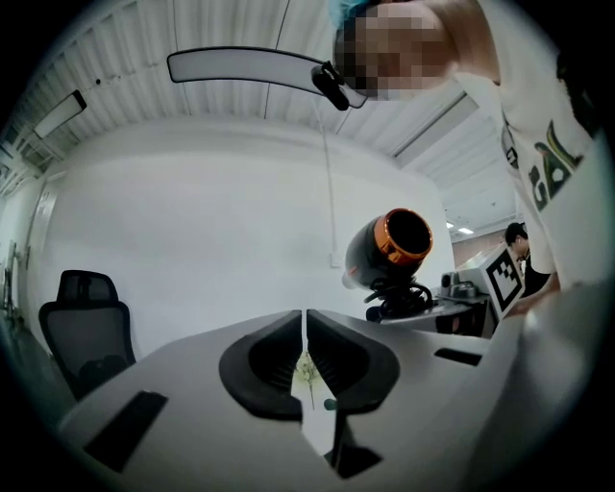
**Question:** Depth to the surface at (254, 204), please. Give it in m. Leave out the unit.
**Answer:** 0.84

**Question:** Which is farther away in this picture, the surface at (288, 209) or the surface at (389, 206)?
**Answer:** surface at (389, 206)

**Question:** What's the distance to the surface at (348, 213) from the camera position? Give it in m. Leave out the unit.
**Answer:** 1.04

